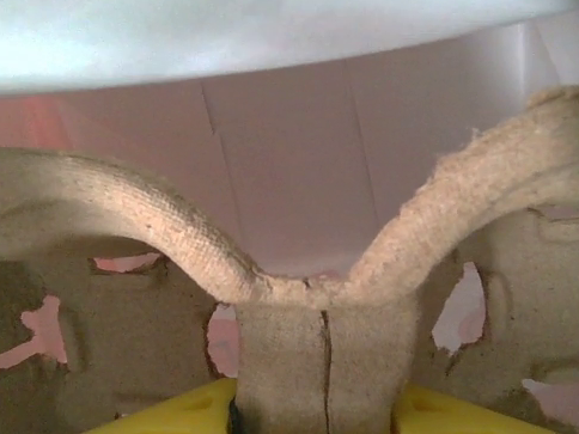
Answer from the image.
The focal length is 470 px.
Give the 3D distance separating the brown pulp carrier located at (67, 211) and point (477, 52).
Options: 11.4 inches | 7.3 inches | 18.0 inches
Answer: 7.3 inches
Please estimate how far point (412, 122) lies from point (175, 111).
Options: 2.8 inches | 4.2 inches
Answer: 4.2 inches
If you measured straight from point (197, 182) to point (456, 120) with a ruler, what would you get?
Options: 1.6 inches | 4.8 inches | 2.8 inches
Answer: 4.8 inches
